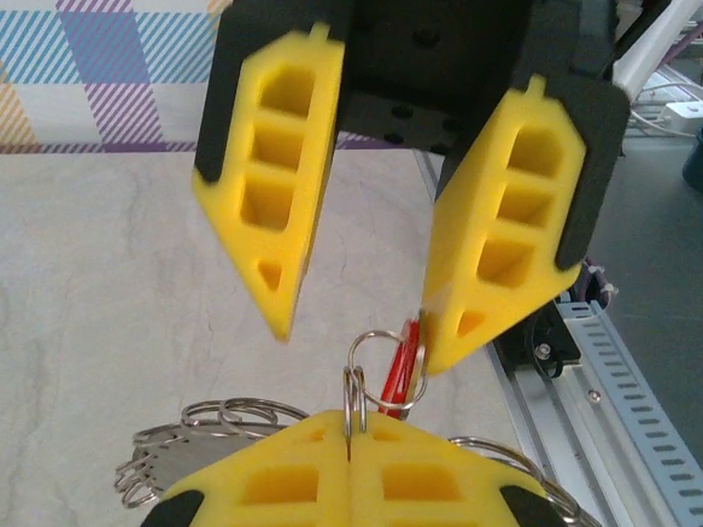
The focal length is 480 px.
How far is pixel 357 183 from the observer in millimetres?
601

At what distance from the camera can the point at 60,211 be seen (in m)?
0.54

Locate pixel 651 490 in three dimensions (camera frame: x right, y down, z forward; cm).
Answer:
(21.6, 16.3, 34.1)

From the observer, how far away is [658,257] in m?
0.52

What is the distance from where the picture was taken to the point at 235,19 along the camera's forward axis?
9.3 cm

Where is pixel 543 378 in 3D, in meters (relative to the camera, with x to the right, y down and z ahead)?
(0.164, 0.098, 0.405)

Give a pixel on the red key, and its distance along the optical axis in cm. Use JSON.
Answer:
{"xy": [400, 375], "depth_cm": 10.6}

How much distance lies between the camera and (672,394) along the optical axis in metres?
0.40

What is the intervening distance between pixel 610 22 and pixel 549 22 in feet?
0.05

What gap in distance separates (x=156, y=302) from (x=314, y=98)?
1.314ft

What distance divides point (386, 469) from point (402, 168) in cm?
58.6

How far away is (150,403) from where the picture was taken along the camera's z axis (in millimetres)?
371

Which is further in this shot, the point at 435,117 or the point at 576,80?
the point at 435,117

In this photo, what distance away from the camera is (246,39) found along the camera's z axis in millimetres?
93

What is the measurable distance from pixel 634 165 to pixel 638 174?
0.02 meters

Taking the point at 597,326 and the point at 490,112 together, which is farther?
the point at 597,326

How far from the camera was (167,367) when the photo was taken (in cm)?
39.5

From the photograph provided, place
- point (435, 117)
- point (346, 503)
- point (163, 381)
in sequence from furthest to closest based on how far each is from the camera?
point (163, 381) → point (435, 117) → point (346, 503)
